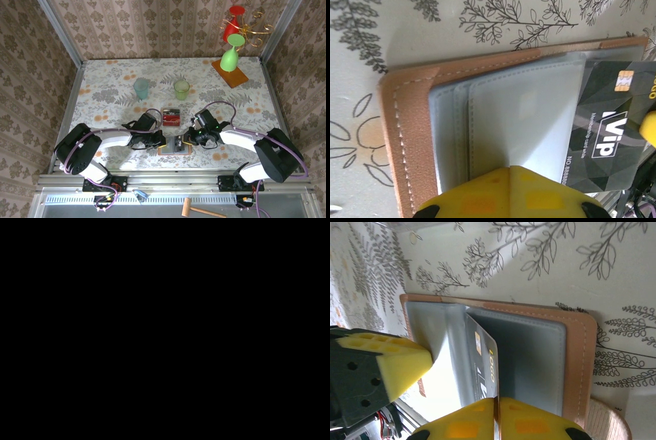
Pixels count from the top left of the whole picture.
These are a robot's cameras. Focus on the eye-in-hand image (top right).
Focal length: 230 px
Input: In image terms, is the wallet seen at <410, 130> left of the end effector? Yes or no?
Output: yes
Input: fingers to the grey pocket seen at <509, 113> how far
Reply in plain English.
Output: My estimate: 29 mm.
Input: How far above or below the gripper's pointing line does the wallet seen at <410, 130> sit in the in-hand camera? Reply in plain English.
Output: 34 mm up.
